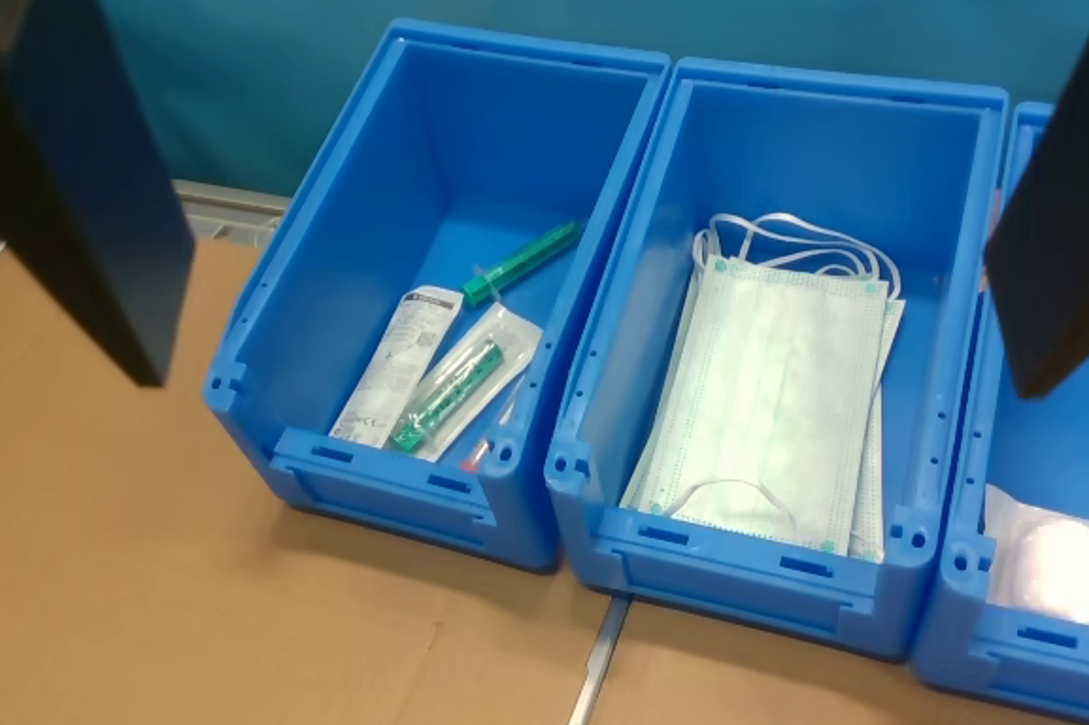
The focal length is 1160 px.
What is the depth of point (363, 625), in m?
0.55
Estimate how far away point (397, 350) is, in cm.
62.7
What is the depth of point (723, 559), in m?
0.48
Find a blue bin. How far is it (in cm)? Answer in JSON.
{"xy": [474, 138], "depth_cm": 65.9}
